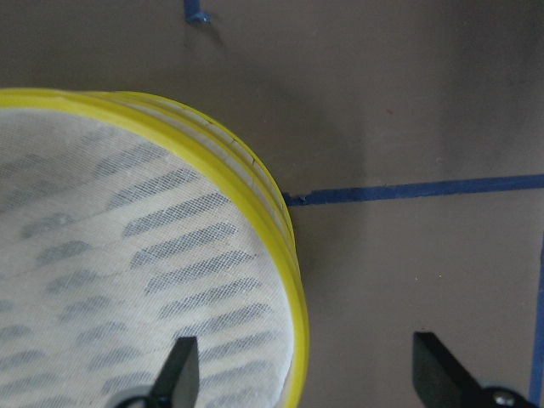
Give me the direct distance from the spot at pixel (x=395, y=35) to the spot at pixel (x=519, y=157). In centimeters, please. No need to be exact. 12 cm.
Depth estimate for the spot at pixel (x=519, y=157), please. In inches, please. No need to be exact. 11 in.
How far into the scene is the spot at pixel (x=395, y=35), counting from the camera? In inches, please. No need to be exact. 10 in.
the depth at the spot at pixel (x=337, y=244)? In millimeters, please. 288 mm.
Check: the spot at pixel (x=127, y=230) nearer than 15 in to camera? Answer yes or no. Yes.
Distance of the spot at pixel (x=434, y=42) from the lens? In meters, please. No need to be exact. 0.26 m.
